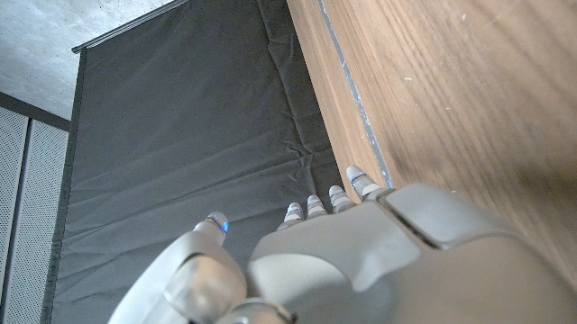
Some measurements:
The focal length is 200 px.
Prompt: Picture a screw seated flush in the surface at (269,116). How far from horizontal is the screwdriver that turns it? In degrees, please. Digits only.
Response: 2

